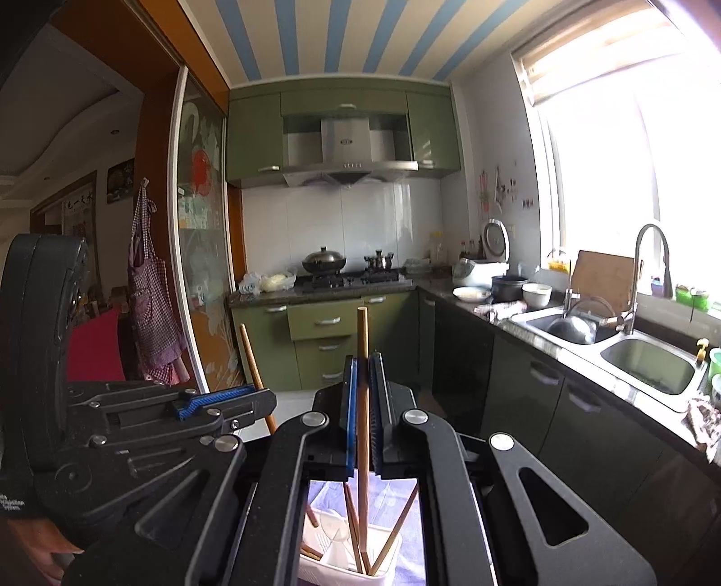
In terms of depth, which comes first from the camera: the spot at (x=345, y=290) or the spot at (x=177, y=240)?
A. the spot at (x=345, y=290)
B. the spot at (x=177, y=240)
B
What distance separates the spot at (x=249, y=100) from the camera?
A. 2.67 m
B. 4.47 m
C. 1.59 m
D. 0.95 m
C
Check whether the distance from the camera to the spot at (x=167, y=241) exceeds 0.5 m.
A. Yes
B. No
A
